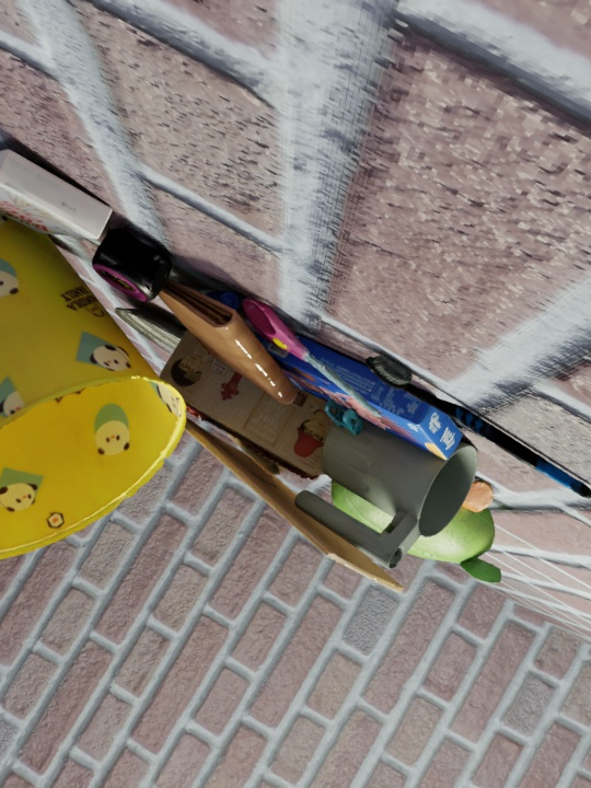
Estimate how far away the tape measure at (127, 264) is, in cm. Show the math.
Edge pixels: (101, 241), (166, 285)
True size ≈ 5.8 cm
Size in pixels = √((166 - 101)² + (285 - 241)²) = 78 px
Focal length ≈ 1000 px
Depth = focal length · true size / size in pixels = 1000 · 5.8 / 78 = 74.4 cm
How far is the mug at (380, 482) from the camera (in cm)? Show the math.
Edge pixels: (323, 444), (460, 508)
True size ≈ 12.4 cm
Size in pixels = √((460 - 323)² + (508 - 444)²) = 151 px
Depth = focal length · true size / size in pixels = 1000 · 12.4 / 151 = 82.1 cm
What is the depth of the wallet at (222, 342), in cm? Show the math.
Edge pixels: (167, 284), (298, 395)
True size ≈ 13.4 cm
Size in pixels = √((298 - 167)² + (395 - 284)²) = 172 px
Depth = focal length · true size / size in pixels = 1000 · 13.4 / 172 = 77.9 cm
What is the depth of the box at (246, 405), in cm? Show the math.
Edge pixels: (161, 372), (323, 454)
True size ≈ 16.3 cm
Size in pixels = √((323 - 161)² + (454 - 372)²) = 182 px
Depth = focal length · true size / size in pixels = 1000 · 16.3 / 182 = 89.6 cm
